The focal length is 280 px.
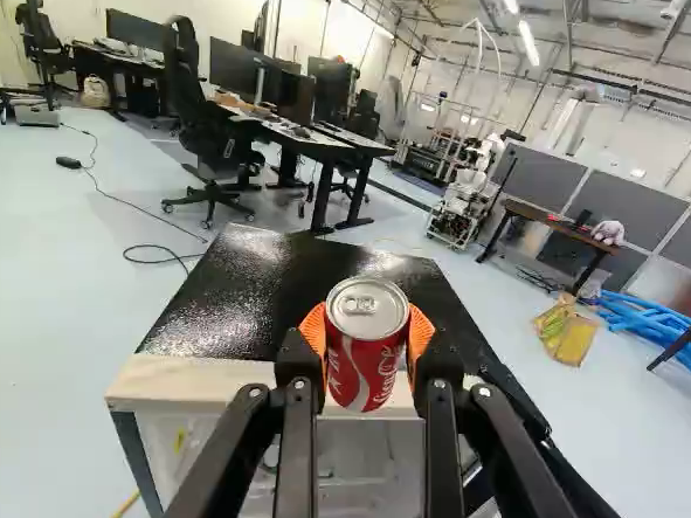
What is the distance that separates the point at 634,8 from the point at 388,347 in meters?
7.58

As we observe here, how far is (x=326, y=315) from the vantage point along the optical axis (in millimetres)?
183

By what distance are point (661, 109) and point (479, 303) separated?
21.689 ft

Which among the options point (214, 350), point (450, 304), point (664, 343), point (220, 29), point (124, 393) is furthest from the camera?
point (220, 29)

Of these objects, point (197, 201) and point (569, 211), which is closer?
point (197, 201)

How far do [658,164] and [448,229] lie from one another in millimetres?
5747

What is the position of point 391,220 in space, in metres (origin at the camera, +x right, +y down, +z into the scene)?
(0.557, -0.462, 3.375)

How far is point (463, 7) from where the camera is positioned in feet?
19.69

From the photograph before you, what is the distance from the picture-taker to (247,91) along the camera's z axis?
8.892ft

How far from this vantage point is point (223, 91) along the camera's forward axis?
2806 millimetres

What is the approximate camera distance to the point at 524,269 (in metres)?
3.03

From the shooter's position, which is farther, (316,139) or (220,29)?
(220,29)

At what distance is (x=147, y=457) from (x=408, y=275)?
1.543 ft

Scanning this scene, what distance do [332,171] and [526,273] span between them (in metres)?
2.40

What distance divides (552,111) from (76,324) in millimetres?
8047

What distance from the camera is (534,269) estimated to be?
9.814ft

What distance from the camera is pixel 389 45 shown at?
6887mm

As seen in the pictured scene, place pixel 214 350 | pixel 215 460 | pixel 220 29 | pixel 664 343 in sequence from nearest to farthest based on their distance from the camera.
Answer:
pixel 215 460 → pixel 214 350 → pixel 664 343 → pixel 220 29

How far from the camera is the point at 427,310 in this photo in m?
0.47

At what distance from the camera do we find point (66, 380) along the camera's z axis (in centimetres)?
99.1

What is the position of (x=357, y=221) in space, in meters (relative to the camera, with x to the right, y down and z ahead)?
(0.127, -0.383, 2.921)

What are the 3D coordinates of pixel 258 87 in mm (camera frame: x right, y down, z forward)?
(-772, -1547, 2654)

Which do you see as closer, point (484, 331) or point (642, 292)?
point (484, 331)
